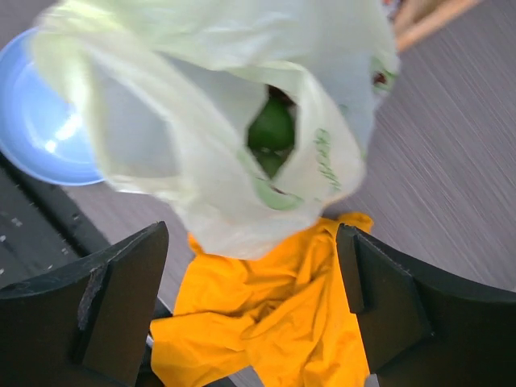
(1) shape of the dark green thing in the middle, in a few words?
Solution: rounded, roughly oval
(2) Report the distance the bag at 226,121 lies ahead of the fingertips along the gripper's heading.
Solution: 5.5 cm
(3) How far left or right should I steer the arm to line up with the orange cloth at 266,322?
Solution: right by 1.2 cm
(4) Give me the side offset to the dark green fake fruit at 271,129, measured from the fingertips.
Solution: right by 1.6 cm
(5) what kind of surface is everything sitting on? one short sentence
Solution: Everything is on a plain, flat grey surface.
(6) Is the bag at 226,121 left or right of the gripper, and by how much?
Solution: left by 1.5 cm
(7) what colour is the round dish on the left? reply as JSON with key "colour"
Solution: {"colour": "blue"}
